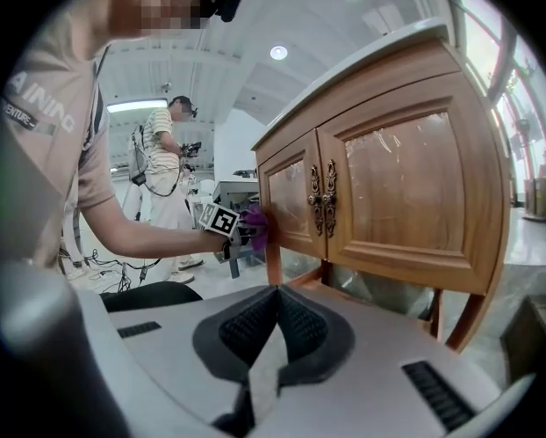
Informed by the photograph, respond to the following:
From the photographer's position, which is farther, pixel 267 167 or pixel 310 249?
pixel 267 167

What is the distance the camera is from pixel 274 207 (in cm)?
41.9

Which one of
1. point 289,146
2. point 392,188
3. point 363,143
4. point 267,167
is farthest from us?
point 267,167

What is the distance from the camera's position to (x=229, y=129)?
3.254m

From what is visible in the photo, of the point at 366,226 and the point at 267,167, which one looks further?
the point at 267,167

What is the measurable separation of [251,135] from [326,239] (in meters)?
4.402

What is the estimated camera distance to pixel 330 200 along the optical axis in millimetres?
229

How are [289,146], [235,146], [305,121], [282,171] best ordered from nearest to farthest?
[305,121]
[289,146]
[282,171]
[235,146]

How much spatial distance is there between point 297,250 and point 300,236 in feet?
0.136

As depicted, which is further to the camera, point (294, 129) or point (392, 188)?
point (294, 129)

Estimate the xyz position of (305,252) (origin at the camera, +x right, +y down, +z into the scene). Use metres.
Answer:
(0.079, 0.082, 0.308)

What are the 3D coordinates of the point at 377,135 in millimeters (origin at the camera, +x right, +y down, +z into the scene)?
(156, -126, 147)

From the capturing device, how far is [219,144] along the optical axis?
2.699 metres

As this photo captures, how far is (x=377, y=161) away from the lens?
156 millimetres

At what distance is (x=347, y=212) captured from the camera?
21.1cm

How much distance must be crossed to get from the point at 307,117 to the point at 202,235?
38.3 cm

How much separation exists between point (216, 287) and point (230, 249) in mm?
762

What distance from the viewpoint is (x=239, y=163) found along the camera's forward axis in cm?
344.0

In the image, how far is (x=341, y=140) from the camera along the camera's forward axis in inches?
7.81

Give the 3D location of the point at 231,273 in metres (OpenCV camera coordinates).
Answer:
(-0.349, 0.456, 1.041)

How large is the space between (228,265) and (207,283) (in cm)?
35.1

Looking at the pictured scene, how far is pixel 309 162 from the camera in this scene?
26.7 centimetres

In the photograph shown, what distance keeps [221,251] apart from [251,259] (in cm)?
109.3
